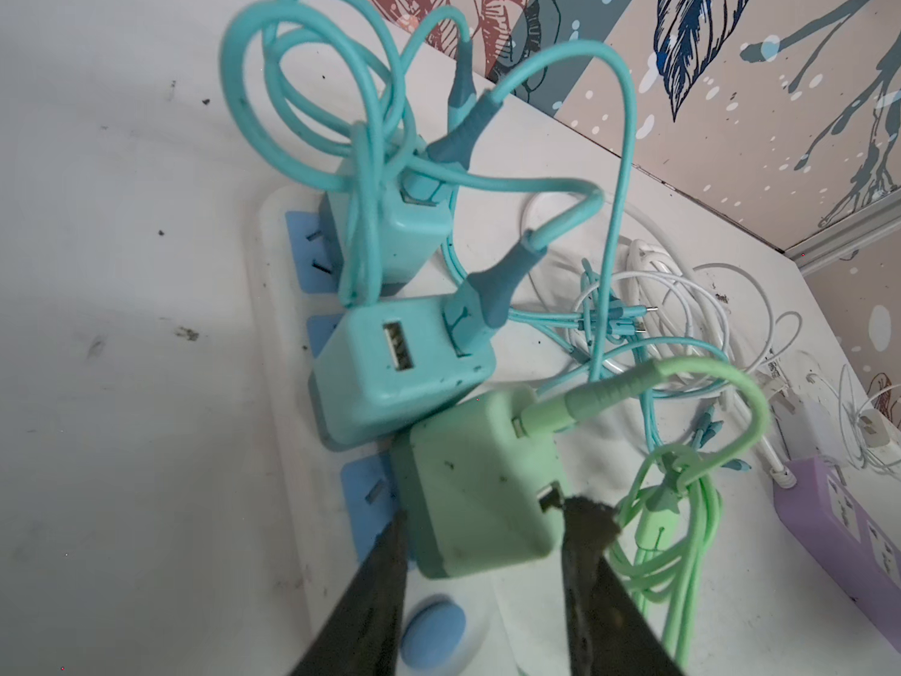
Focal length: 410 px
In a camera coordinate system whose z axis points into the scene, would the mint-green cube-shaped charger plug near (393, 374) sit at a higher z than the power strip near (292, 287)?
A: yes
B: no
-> B
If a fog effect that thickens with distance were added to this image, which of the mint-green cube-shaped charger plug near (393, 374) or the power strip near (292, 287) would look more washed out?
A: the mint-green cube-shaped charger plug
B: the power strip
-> B
